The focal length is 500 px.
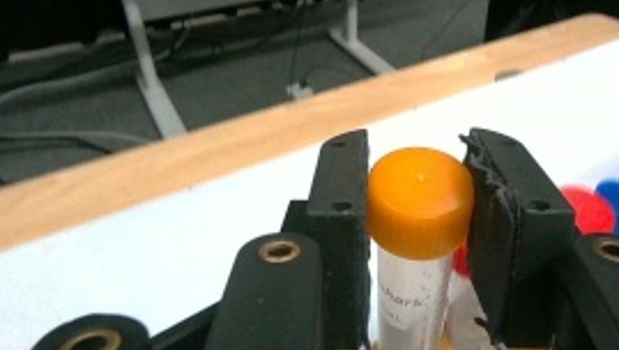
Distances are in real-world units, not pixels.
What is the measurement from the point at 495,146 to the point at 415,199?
0.070ft

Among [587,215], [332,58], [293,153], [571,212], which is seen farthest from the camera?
[332,58]

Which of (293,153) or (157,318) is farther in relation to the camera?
(293,153)

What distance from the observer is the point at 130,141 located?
1519mm

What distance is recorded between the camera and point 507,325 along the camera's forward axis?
79mm

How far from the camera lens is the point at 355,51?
6.034 ft

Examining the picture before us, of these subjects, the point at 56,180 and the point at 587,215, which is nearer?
the point at 587,215

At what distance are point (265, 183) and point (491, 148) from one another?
28.2 centimetres

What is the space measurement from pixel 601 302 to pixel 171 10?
5.671 ft

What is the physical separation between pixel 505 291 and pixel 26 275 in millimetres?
305

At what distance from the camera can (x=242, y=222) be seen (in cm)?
33.5

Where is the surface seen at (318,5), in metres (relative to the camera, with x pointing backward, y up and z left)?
(-2.292, 0.781, -0.047)

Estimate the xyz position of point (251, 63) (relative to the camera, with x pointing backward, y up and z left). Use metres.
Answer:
(-1.876, 0.414, 0.207)

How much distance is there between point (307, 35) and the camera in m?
2.05

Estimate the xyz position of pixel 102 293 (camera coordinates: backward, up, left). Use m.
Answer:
(-0.296, -0.066, 0.114)

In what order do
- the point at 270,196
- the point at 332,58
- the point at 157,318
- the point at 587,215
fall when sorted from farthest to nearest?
the point at 332,58, the point at 270,196, the point at 157,318, the point at 587,215

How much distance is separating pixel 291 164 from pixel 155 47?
1740mm

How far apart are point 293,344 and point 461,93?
0.47 m

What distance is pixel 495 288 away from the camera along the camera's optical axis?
0.08 metres

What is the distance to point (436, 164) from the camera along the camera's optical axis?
9.0cm

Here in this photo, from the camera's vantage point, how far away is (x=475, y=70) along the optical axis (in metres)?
0.53

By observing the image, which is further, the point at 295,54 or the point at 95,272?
the point at 295,54

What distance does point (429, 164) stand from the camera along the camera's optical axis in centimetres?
8.9
